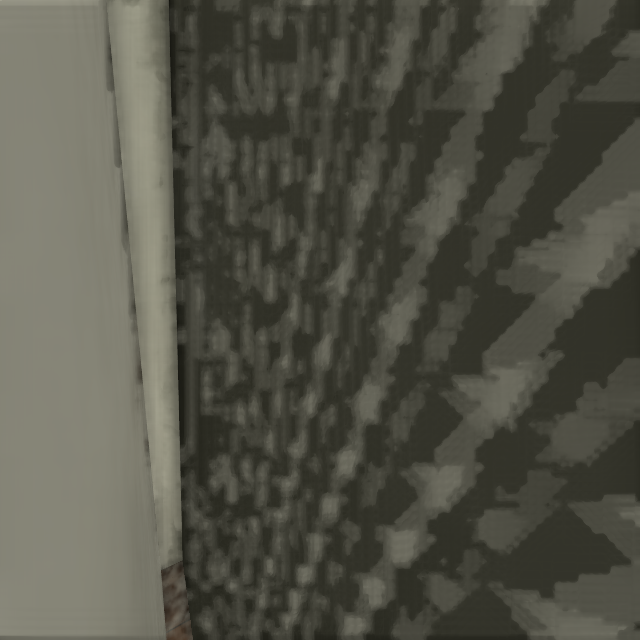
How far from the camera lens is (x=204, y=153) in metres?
0.31

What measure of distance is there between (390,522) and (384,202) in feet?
0.36

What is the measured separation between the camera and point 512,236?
0.06 m

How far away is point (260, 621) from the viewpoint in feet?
0.85

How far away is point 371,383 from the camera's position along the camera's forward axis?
0.352 feet

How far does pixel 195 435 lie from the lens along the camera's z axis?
552mm

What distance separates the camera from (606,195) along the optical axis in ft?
0.17

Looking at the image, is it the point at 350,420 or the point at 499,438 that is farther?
the point at 350,420

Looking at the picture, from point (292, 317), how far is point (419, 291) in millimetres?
86

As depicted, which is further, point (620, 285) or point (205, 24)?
point (205, 24)

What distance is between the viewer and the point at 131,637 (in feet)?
0.29

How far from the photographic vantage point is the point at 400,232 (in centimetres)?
9.0

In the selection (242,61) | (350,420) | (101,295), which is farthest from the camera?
(242,61)

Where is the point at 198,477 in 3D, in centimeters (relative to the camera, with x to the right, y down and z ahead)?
(-23.5, 30.4, 56.1)

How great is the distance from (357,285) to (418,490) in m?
0.07

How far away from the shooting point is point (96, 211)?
0.09m

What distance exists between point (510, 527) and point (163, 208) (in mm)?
669

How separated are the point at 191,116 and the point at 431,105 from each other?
1.276 ft

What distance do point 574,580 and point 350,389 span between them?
7.5 cm

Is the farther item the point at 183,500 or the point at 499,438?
the point at 183,500

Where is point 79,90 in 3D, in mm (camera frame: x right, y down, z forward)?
(-64, -62, 78)

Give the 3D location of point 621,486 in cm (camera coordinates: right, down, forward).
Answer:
(5.4, 3.0, 5.2)

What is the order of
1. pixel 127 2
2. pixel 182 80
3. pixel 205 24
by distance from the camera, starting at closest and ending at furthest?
pixel 205 24, pixel 182 80, pixel 127 2
